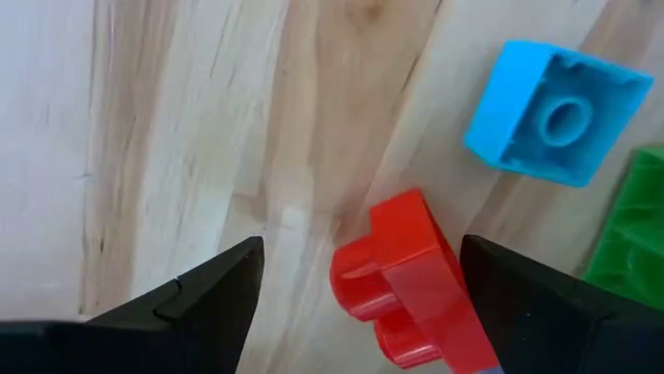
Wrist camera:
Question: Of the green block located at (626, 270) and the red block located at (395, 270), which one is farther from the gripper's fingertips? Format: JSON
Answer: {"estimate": "green block"}

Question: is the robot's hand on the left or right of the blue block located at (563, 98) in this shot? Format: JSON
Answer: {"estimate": "left"}

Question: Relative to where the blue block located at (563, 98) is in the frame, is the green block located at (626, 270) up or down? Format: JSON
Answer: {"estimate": "down"}

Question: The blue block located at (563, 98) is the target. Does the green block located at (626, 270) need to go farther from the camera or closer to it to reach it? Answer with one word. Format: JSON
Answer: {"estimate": "closer"}

